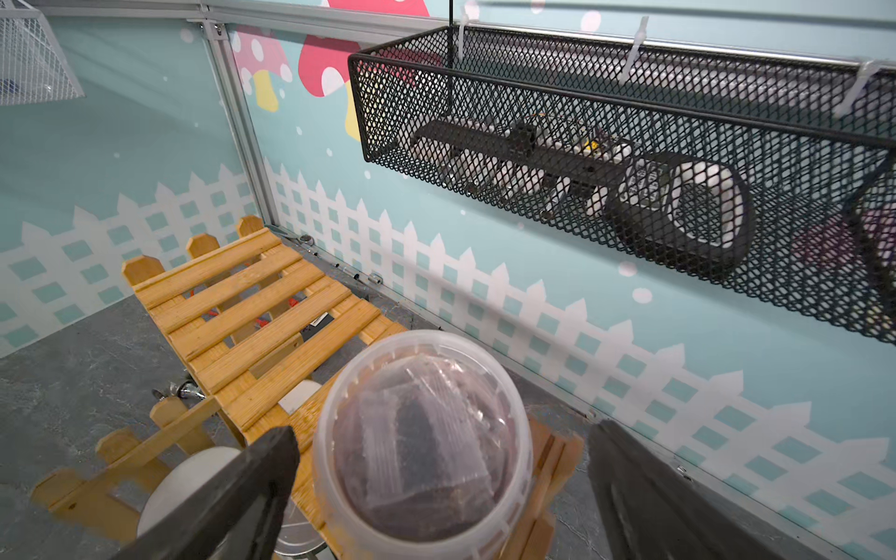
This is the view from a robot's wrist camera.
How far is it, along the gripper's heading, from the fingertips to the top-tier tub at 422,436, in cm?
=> 0.5 cm.
